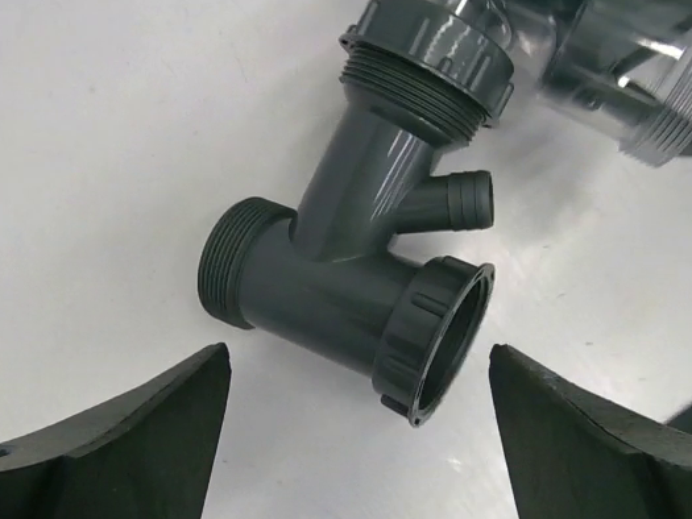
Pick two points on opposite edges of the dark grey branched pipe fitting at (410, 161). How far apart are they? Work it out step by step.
Actual size ~ 12.5 cm
Edges: (309, 348), (481, 31)
Size in pixels = sqrt((481 - 309)**2 + (348 - 31)**2) = 361 px
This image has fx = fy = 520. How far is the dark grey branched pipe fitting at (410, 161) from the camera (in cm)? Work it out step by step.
Depth = focal length * actual size / size in pixels = 520 * 12.5 / 361 = 18.0 cm
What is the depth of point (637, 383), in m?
0.254
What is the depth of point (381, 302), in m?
0.181
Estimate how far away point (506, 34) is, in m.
0.183
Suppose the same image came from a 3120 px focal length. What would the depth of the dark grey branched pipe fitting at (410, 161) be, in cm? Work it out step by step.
Depth = focal length * actual size / size in pixels = 3120 * 12.5 / 361 = 108.0 cm
